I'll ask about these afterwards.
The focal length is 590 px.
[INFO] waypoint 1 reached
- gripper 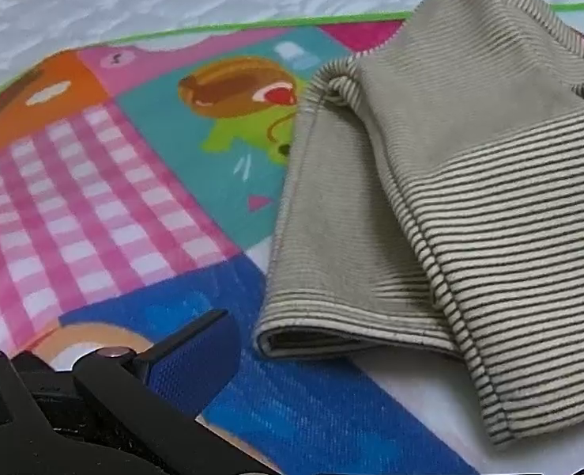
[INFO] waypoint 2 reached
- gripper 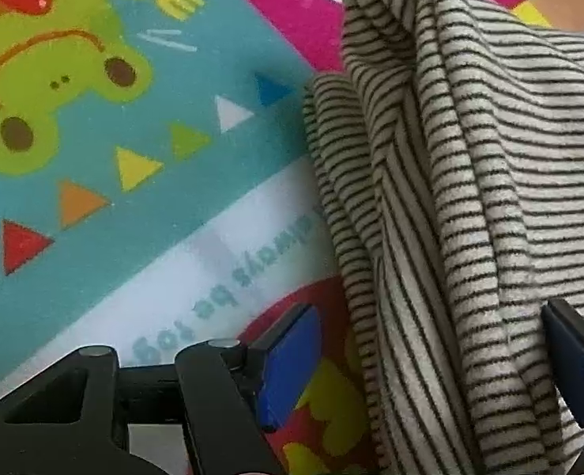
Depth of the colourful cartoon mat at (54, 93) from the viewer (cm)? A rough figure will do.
18 cm
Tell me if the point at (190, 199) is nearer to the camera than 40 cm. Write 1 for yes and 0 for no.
1
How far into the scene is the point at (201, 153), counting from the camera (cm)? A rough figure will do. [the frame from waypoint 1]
38 cm
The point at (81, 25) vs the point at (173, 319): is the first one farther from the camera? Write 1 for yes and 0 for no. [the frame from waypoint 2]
1
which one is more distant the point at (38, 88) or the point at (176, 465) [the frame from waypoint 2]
the point at (38, 88)
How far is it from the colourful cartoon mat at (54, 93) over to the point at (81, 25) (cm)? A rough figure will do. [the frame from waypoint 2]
3 cm
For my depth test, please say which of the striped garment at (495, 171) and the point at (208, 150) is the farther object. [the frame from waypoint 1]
the point at (208, 150)
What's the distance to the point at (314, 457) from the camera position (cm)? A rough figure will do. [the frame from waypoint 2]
15 cm
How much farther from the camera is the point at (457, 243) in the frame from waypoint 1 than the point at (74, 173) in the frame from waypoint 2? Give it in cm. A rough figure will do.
5 cm
